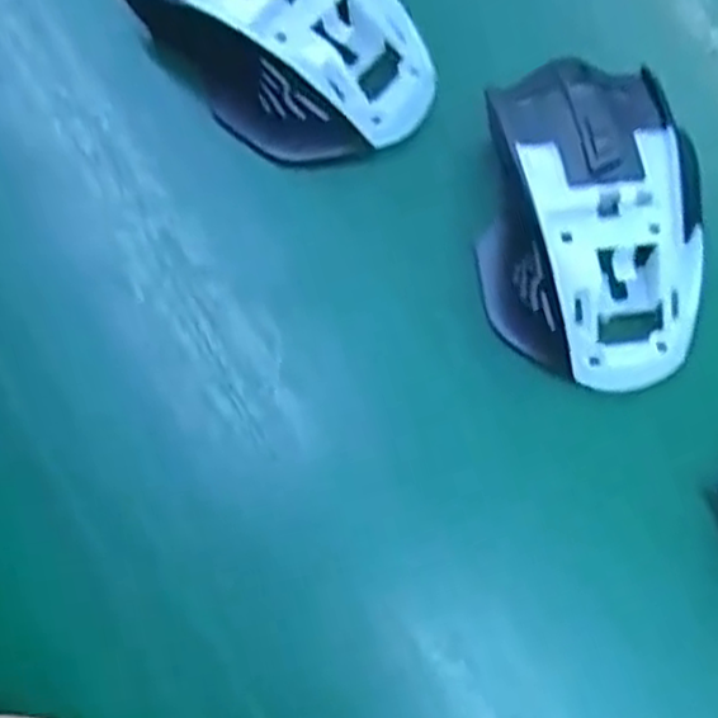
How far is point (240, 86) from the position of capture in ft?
1.098

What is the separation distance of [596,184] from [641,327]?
0.048 m

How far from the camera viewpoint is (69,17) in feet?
2.120

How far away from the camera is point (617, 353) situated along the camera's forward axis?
0.993 ft

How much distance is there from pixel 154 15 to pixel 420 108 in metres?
0.094

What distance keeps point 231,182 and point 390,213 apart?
5.9 cm

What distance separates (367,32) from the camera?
339 mm

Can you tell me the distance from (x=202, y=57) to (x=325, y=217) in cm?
6.7

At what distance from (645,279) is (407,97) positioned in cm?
10.7

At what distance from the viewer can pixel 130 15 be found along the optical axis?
1.140 ft

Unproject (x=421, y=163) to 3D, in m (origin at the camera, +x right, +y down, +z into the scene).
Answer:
(0.023, -0.068, 0.343)

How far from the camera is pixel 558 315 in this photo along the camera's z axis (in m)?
0.301

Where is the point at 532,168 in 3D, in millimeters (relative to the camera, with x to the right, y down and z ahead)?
(56, -59, 303)

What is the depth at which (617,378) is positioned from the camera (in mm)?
308

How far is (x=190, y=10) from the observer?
0.327m

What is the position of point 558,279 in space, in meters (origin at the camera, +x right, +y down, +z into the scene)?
(0.064, -0.024, 0.299)

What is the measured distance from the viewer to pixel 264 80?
32.4cm
